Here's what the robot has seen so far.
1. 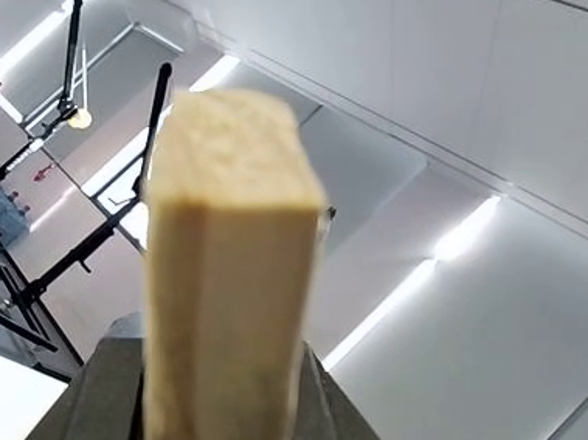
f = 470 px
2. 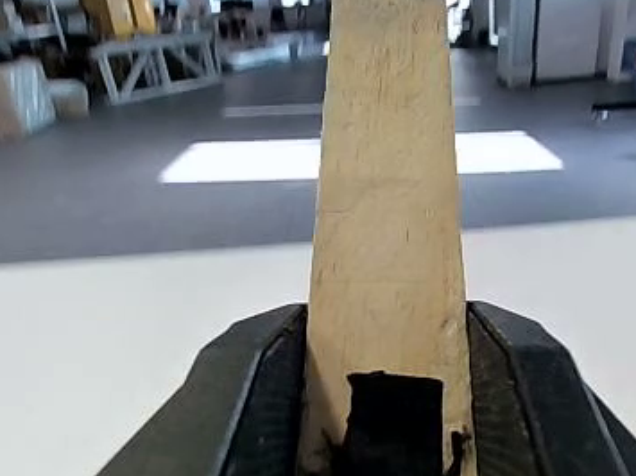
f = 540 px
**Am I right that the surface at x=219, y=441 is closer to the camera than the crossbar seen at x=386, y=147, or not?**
yes

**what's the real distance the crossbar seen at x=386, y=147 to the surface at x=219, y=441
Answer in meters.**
0.070 meters

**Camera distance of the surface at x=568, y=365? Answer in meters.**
0.066 meters

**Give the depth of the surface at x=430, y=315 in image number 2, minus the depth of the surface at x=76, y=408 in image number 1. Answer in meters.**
0.032 meters

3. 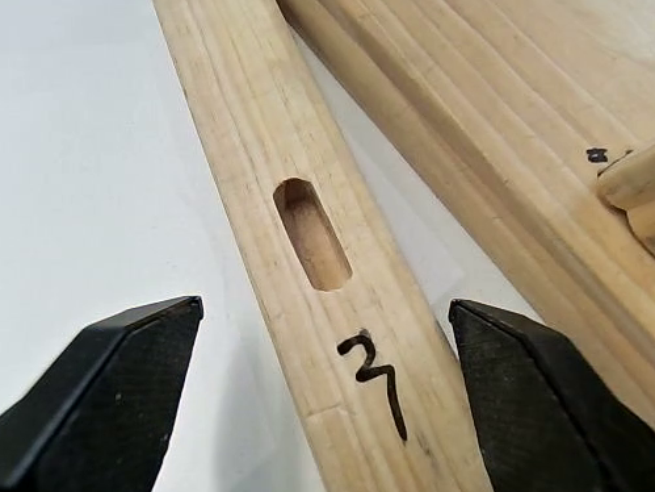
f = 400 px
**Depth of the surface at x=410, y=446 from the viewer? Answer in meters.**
0.087 meters

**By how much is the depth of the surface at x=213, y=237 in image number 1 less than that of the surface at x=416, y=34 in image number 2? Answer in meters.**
0.082 meters

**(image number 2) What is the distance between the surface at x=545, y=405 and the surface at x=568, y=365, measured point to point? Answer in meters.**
0.009 meters

